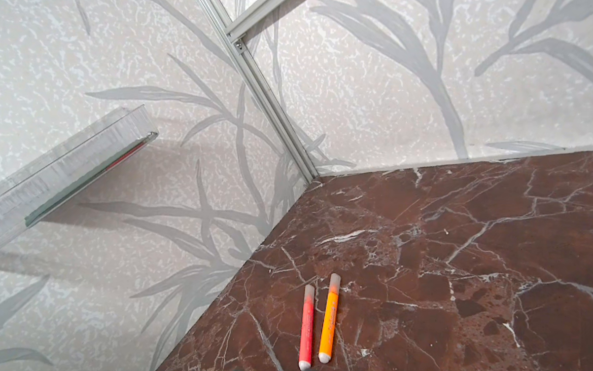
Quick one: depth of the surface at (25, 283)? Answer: 0.527 m
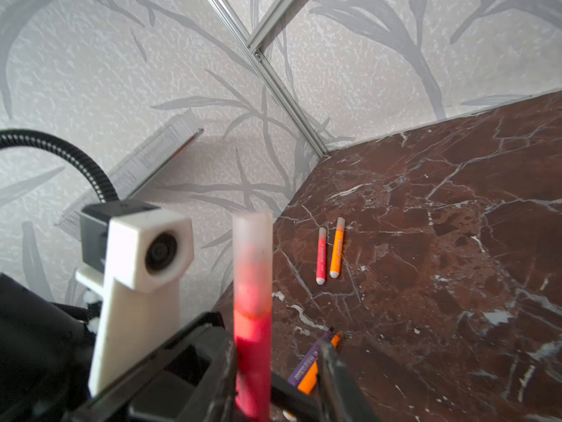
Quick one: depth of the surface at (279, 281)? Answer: 0.526 m
